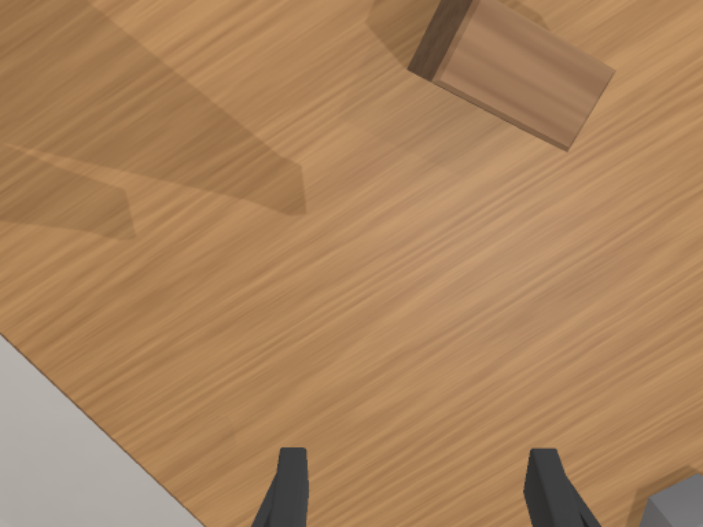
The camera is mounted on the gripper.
Question: Based on this photo, what's the distance between the block at (x=511, y=69) and the surface at (x=405, y=257)? Roughly is fine.
Answer: About 0.07 metres.

Question: What is the Euclidean distance between the surface at (x=456, y=229) and the surface at (x=374, y=419)? Roughly is fine.
Answer: Around 0.07 metres, point to point.

Question: What's the z-distance of the block at (x=511, y=69) from the camera? Roughly is fine.
Answer: I'd say 0.16 metres.

Question: So how far away from us is the surface at (x=239, y=48) in this picture? Roughly is fine.
Answer: Depth: 0.17 metres.

Question: Less than 0.1 metres from the camera: is that where the surface at (x=456, y=229) is? Yes or no?
Answer: No.

Question: camera distance: the surface at (x=374, y=419) less than the surface at (x=51, y=114)? Yes or no?
Answer: No.

